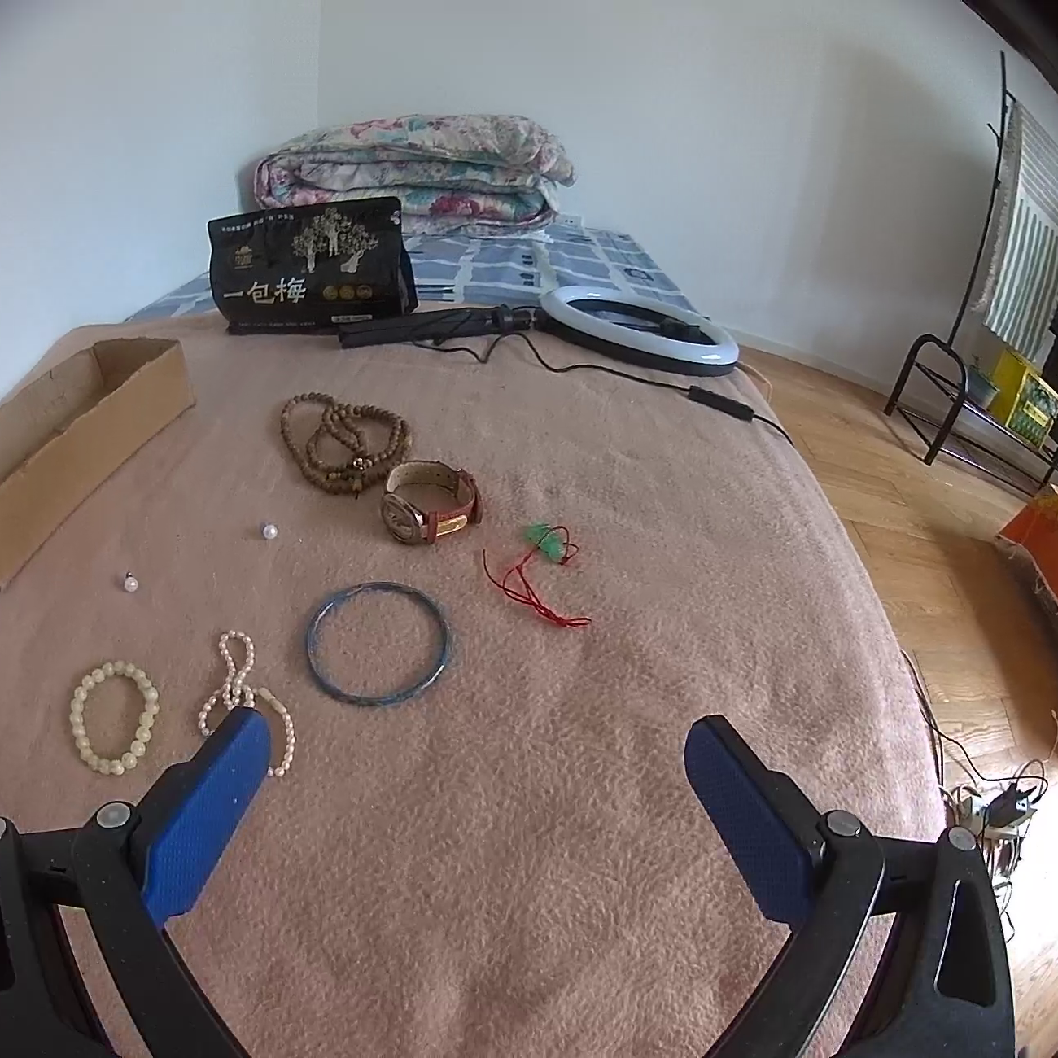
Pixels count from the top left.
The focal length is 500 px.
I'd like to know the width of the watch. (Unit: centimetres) approximately 5.7 cm
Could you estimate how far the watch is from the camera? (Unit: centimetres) approximately 27.8 cm
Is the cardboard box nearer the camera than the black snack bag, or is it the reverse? the cardboard box
